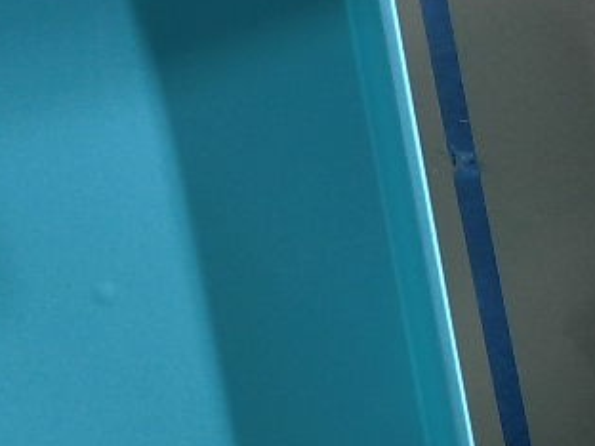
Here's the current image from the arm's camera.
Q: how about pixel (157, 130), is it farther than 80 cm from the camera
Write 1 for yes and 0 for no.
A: 0
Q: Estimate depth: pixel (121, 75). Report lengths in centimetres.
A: 33.4
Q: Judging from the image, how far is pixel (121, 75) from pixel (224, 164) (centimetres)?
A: 5.0
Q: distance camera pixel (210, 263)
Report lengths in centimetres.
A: 33.8
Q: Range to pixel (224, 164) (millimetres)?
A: 335
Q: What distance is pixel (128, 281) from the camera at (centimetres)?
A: 34.1
